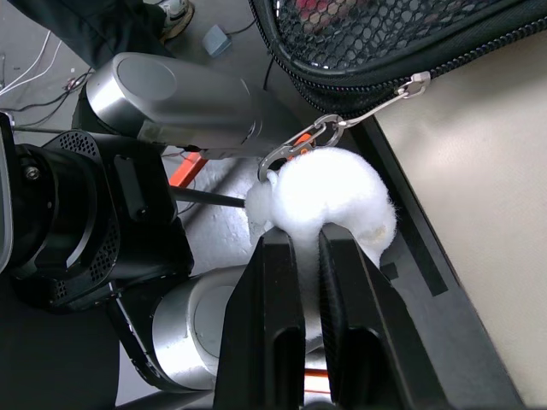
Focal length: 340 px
| lens-to-point (x=100, y=88) distance | 11.6 in |
| lens-to-point (x=214, y=110) distance | 14.4 in |
| lens-to-point (x=191, y=139) distance | 14.4 in |
